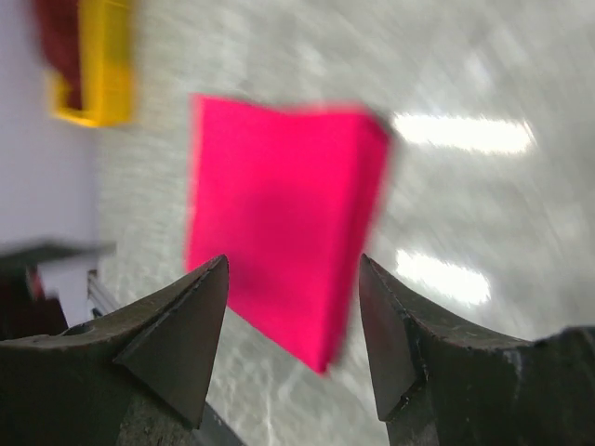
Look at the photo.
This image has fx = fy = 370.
1. tcp to the red cloth at x=288, y=186 along the approach axis, how far
Reply in plain English.
Along the gripper's pointing direction, the red cloth at x=288, y=186 lies ahead of the fingertips by 14.9 cm.
2. How big is the sideways gap from the hand to the red cloth at x=288, y=186, and which way? Reply in plain English.
Taken left-right from the claw, the red cloth at x=288, y=186 is located 1.0 cm to the left.
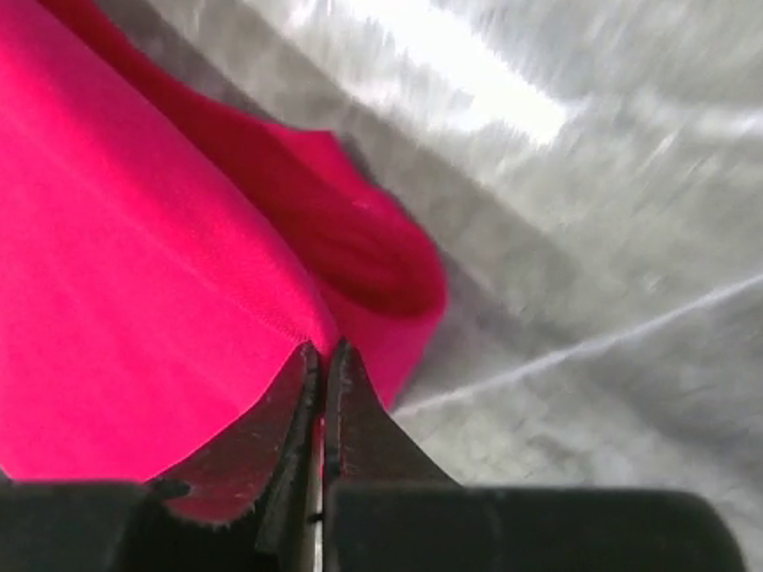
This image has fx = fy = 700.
3. tcp to the red cloth at x=103, y=252 along the approach axis, how far
Reply in plain English.
Along the gripper's pointing direction, the red cloth at x=103, y=252 lies ahead of the fingertips by 6.9 cm.
4. How big is the sideways gap from the hand to the red cloth at x=103, y=252, and which way? Reply in plain English.
Taken left-right from the claw, the red cloth at x=103, y=252 is located 7.7 cm to the left.
